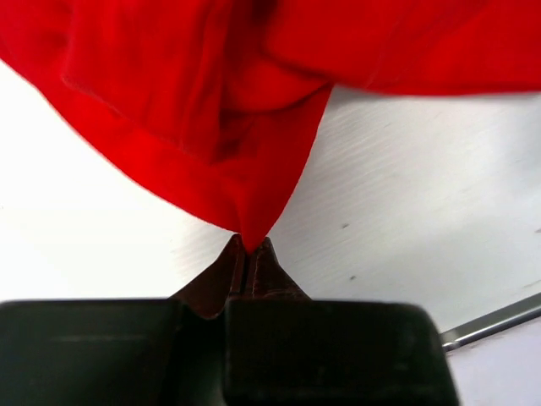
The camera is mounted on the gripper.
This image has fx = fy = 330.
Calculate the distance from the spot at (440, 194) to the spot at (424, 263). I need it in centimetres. ~4.2 centimetres
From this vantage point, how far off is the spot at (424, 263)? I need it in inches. ~7.6 inches
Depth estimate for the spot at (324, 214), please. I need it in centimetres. ~18.1 centimetres
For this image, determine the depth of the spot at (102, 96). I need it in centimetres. ~10.5 centimetres
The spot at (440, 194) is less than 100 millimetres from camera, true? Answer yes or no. no
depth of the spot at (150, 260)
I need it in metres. ~0.189 metres
